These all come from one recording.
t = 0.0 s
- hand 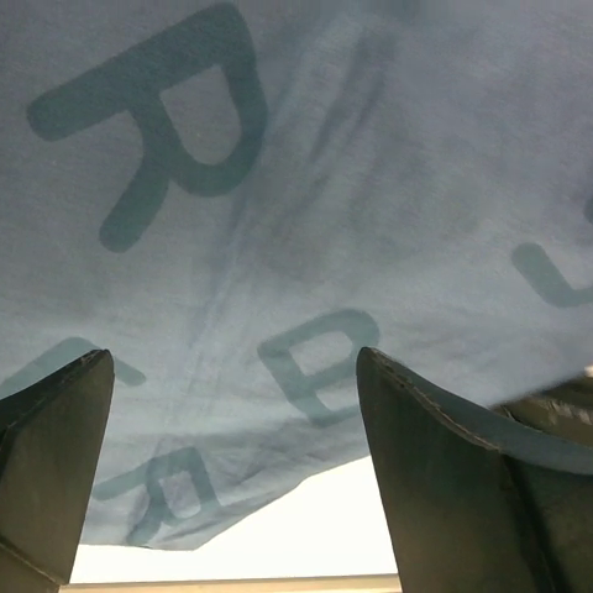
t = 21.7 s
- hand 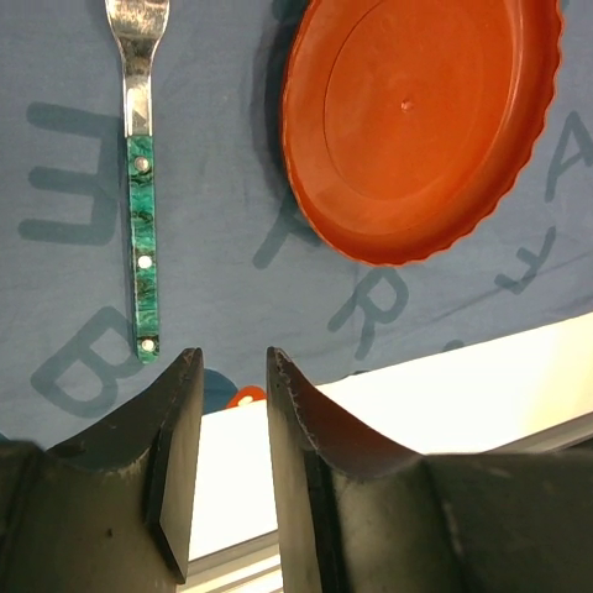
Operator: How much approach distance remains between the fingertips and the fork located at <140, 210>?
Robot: 3.6 inches from the fingertips.
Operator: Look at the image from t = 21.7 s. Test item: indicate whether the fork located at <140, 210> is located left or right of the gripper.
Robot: Left, that's it.
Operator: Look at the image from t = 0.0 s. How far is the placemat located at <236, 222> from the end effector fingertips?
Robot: That's about 1.7 inches.
